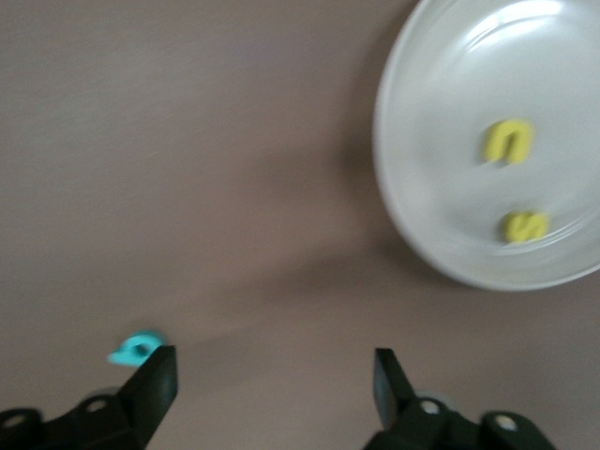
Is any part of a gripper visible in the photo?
Yes, it is.
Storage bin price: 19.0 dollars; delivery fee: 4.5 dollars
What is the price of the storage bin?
The storage bin's price is 19.0 dollars.
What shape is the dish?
The dish is round.
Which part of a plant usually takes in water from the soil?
The roots usually take in water from the soil.
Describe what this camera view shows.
A pale round dish holding two small yellow pieces sits at the upper right of a plain brownish surface. A small teal piece lies at the lower left, and two black gripper fingers reach in from the bottom edge. The picture is slightly blurry.
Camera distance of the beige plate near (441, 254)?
232 millimeters
